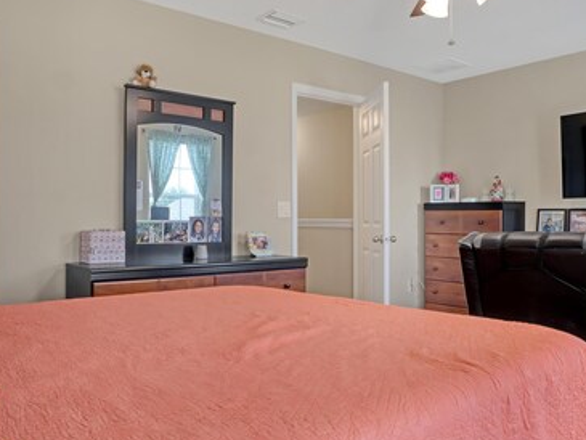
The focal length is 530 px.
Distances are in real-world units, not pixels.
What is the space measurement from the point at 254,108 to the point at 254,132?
186mm

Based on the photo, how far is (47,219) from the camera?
120 inches

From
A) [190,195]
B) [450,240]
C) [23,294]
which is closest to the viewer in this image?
[23,294]

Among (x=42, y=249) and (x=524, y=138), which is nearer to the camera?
(x=42, y=249)

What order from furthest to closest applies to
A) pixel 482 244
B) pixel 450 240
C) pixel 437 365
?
pixel 450 240 > pixel 482 244 > pixel 437 365

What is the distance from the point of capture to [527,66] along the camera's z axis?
5197 millimetres

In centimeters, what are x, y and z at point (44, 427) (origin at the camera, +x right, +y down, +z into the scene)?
(-40, 33, 82)

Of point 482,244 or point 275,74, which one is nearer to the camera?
point 482,244

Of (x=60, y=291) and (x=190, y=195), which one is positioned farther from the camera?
(x=190, y=195)

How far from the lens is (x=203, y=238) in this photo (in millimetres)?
3738

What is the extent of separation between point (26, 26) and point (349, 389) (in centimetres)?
294

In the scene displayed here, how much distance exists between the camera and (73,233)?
316 cm

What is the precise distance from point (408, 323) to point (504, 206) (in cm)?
358

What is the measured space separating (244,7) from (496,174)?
308cm

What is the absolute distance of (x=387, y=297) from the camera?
446 cm

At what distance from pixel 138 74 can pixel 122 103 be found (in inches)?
8.8

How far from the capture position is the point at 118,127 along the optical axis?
11.0 ft

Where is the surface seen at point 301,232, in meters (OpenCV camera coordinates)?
(0.08, 0.14, 6.47)

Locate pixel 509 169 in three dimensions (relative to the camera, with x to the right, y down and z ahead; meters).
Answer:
(2.05, -0.49, 5.31)

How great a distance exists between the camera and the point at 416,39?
4425 mm

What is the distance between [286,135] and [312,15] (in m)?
0.95

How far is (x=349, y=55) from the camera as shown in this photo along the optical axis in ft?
15.7

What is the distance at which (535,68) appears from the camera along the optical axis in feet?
16.9
